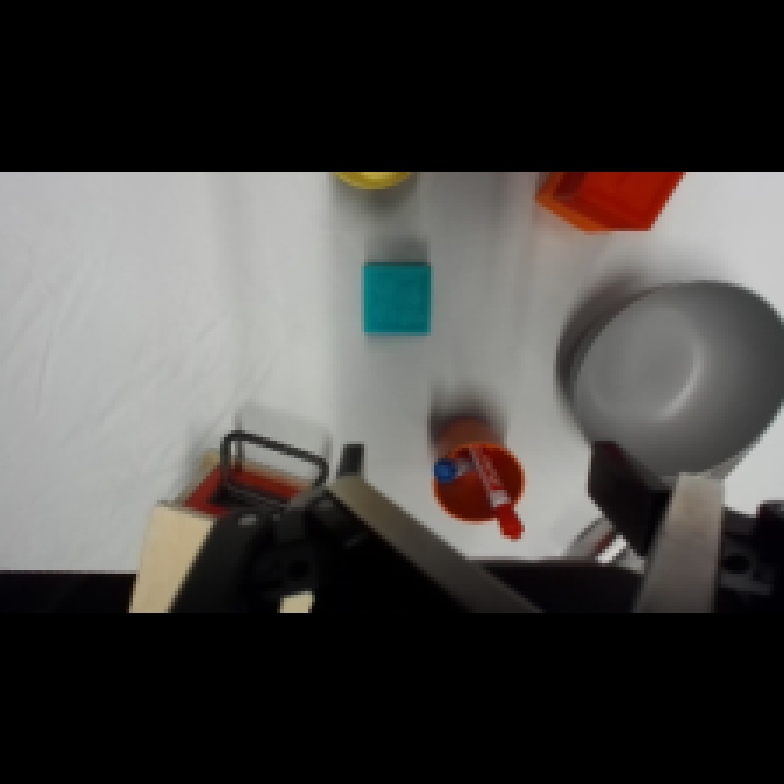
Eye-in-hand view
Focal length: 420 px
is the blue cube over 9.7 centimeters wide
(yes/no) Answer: No
